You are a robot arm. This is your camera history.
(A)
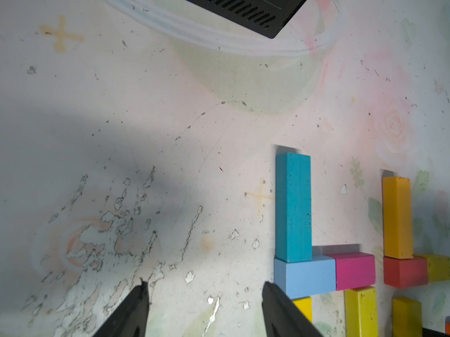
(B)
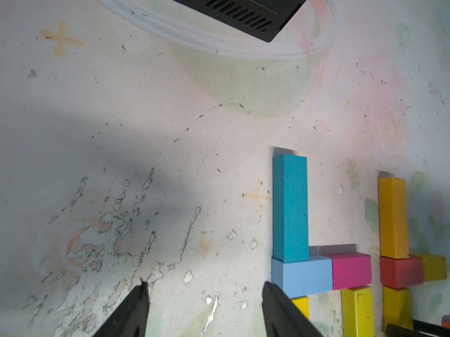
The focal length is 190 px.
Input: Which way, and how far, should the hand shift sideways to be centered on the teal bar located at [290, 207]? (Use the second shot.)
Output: Right by 74 mm.
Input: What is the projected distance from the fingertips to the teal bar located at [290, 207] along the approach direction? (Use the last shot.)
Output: 75 mm.
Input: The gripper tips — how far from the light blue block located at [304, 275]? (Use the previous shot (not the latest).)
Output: 111 mm.
